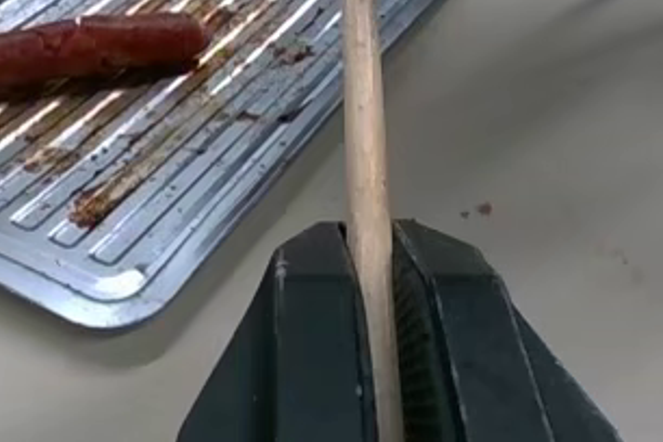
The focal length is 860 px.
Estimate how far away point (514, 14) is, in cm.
33.7
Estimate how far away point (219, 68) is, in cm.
29.4
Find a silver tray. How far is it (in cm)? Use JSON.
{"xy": [83, 200], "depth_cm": 24.0}
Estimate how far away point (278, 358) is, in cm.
6.8
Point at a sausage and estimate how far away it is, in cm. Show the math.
Pixel: (94, 44)
Opposite edges: (50, 25), (57, 78)
Size in pixels = sqrt((57 - 50)^2 + (78 - 25)^2) = 53 px
Real size: about 1.7 cm
Distance from the camera = focal length * real size / size in pixels = 860 * 1.7 / 53 = 27.6 cm
